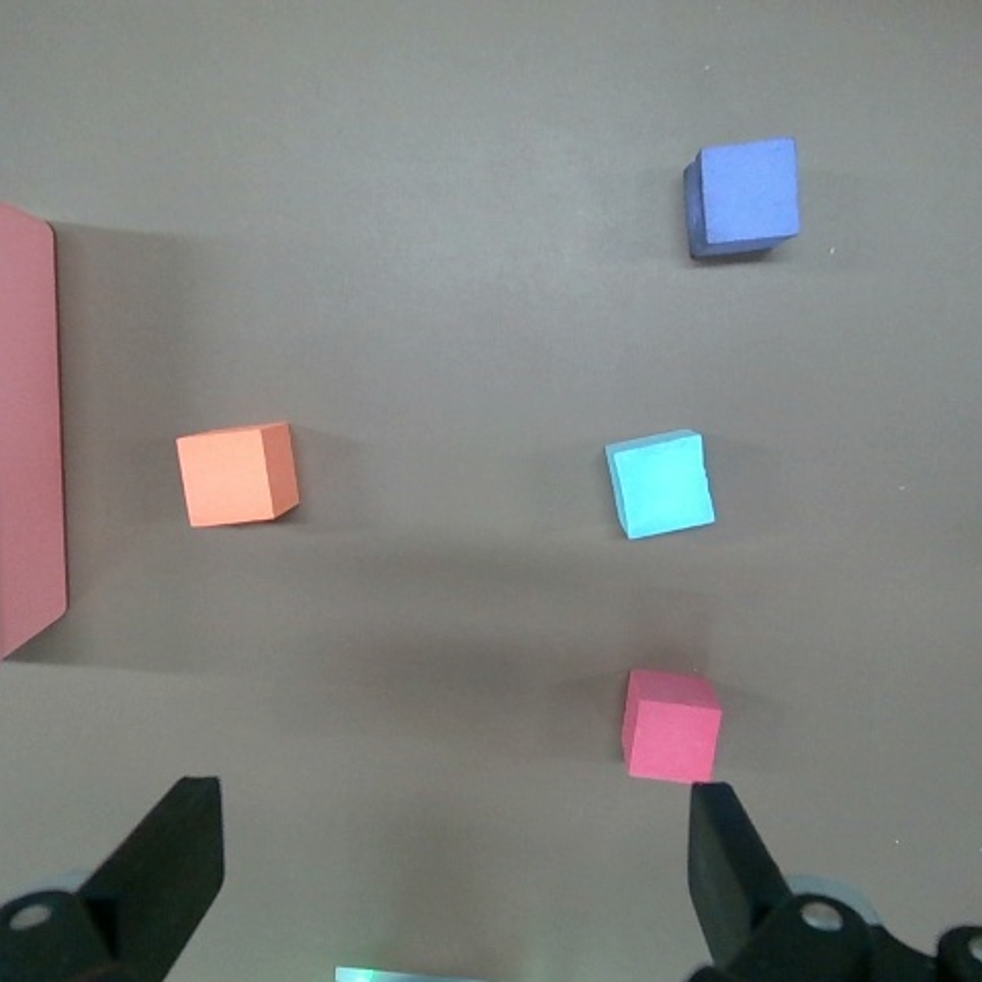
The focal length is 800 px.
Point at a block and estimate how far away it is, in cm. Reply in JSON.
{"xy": [659, 479], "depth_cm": 52.4}
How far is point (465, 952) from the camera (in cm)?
66.2
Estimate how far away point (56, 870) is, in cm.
66.5
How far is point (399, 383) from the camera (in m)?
0.582
